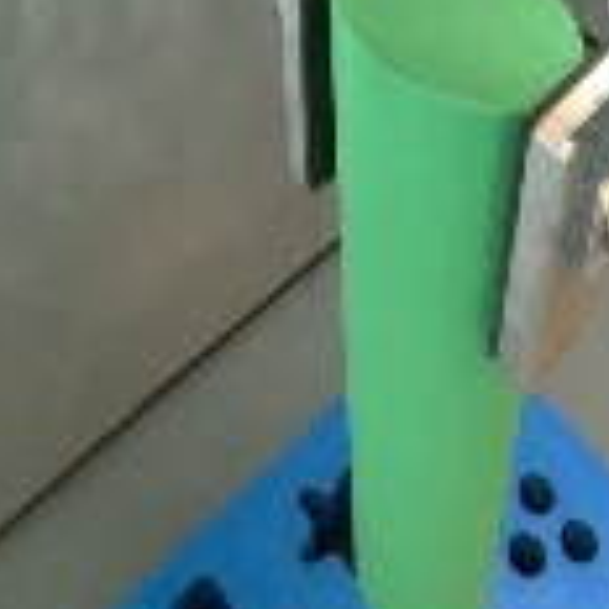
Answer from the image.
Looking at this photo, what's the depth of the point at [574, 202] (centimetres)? 11.2 cm
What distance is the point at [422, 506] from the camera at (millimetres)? 181 mm
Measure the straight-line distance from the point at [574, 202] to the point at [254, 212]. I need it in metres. 0.404 m
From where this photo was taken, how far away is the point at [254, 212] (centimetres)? 51.0 cm
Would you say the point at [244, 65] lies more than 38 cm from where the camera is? yes
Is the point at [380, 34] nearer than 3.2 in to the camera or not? no
